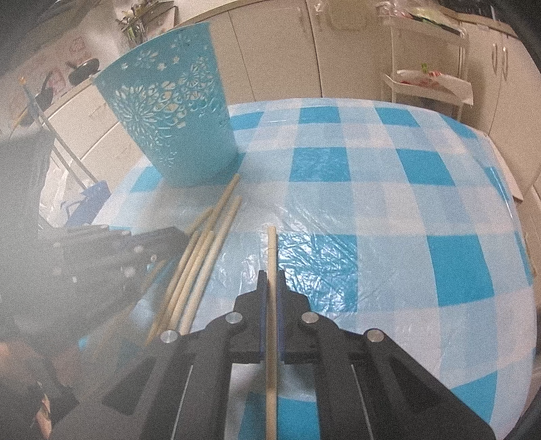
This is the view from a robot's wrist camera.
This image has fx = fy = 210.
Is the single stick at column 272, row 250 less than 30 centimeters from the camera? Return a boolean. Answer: True
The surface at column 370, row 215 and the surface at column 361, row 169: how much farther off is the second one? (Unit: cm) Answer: 3.0 centimeters
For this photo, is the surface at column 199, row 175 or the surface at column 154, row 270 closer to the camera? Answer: The surface at column 154, row 270
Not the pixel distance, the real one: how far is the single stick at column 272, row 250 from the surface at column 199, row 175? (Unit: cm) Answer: 12.2 centimeters
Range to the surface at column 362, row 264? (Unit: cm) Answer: 12.7 centimeters
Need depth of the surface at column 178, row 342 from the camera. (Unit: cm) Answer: 6.0 centimeters
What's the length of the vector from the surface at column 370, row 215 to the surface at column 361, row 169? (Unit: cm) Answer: 5.4 centimeters
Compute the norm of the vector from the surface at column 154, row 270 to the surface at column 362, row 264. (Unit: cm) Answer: 16.4 centimeters
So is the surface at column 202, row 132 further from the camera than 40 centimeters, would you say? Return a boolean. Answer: False
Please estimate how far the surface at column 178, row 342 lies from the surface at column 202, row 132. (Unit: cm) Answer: 17.7 centimeters
